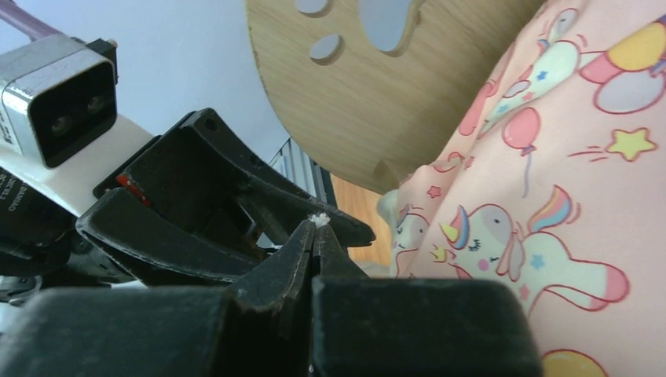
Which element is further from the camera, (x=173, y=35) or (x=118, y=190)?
(x=173, y=35)

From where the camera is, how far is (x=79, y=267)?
0.692ft

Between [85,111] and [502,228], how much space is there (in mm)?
177

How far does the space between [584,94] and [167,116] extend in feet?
1.880

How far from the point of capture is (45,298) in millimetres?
34

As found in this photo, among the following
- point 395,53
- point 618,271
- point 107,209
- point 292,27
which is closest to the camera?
point 618,271

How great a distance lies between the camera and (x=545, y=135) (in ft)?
0.368

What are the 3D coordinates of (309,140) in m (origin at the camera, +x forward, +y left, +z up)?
(0.196, 0.011, 0.026)

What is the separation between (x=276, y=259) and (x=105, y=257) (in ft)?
0.501

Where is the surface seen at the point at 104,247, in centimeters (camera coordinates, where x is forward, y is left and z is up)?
(13.8, 9.3, -2.5)

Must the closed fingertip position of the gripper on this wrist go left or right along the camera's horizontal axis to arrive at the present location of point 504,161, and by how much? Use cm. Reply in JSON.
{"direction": "right", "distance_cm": 7.0}

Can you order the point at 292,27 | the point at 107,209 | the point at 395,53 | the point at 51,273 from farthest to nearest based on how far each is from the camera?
the point at 51,273 > the point at 395,53 > the point at 292,27 > the point at 107,209

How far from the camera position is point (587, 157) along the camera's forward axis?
10.1 centimetres

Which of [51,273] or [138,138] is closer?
[138,138]

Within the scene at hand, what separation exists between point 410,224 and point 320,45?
3.88 inches

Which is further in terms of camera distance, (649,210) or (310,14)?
(310,14)

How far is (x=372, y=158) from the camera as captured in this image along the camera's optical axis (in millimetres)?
212

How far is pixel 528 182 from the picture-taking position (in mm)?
113

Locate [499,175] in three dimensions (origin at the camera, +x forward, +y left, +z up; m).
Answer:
(0.124, -0.063, 0.004)

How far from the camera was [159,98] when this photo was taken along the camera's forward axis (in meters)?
0.526

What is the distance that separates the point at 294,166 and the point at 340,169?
0.389m

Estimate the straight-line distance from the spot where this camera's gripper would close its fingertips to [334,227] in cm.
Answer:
3.7

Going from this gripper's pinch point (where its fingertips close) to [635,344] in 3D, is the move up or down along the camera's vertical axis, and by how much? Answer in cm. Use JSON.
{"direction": "down", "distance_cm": 1.7}

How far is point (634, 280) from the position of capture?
76mm

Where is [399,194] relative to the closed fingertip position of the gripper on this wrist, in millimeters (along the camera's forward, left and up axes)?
(36, -44, 14)

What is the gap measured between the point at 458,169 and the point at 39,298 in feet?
0.504

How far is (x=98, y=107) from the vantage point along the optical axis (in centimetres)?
15.4
